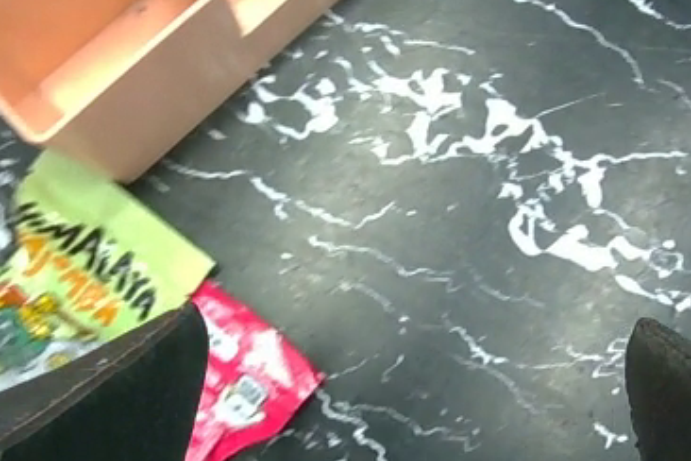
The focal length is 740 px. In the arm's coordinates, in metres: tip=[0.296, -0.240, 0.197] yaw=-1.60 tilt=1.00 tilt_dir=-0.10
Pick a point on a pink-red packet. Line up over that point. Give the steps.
Pink-red packet: at (259, 378)
Going straight down, the gripper lands at: (377, 334)
Gap right in the picture ~ -0.049 m
Gap up in the picture ~ -0.018 m
Picture right, in the arm's axes = (cos(yaw), sin(yaw)) = (cos(-1.60), sin(-1.60)) = (-0.029, -1.000)
Picture up, in the arm's axes = (-sin(yaw), cos(yaw)) = (1.000, -0.029)
Move = gap right * picture right + gap up * picture up = -0.049 * (-0.029, -1.000) + (-0.018) * (1.000, -0.029) = (-0.017, 0.050) m
Goal = tip + move = (0.296, -0.240) + (-0.017, 0.050) = (0.279, -0.190) m
Length of the move = sqrt((-0.017)**2 + 0.050**2) = 0.053 m
Lined up already (within 0.02 m)? 0.053 >= 0.02, so no
